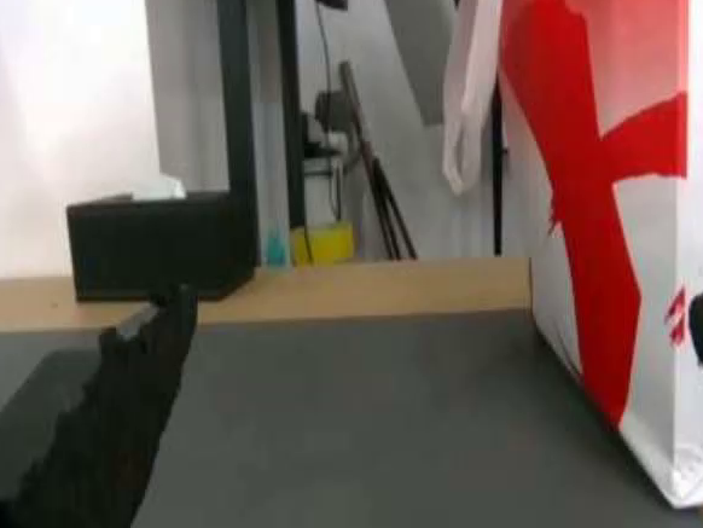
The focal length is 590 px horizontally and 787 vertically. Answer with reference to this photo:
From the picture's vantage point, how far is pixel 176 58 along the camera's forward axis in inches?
38.29

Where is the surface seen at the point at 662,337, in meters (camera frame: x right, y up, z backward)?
(0.157, -0.028, -0.285)

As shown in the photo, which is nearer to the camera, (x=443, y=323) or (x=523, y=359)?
(x=523, y=359)

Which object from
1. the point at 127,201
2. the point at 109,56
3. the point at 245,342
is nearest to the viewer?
the point at 245,342

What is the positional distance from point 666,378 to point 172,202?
1.935 ft

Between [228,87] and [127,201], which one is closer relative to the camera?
[127,201]

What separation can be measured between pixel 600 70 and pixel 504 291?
1.304ft

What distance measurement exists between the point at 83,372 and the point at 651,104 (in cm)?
28.0

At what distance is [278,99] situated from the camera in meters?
1.231

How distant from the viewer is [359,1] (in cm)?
280.9

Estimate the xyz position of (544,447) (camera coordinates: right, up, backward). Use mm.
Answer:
(121, -87, -359)

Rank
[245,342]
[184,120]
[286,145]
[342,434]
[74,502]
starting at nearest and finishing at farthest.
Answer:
[74,502] < [342,434] < [245,342] < [184,120] < [286,145]

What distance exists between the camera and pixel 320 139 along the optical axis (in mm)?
2210

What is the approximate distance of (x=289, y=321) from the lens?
25.05 inches

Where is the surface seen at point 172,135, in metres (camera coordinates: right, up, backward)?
(-0.275, 0.147, -0.948)

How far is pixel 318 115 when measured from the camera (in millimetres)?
2500

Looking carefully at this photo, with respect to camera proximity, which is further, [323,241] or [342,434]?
[323,241]

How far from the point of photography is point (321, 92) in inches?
99.78

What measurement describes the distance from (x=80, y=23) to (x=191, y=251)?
0.358 m

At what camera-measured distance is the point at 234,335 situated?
0.608 metres

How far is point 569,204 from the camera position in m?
0.338

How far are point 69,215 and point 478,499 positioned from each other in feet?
2.025

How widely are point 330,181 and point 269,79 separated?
76.4 centimetres
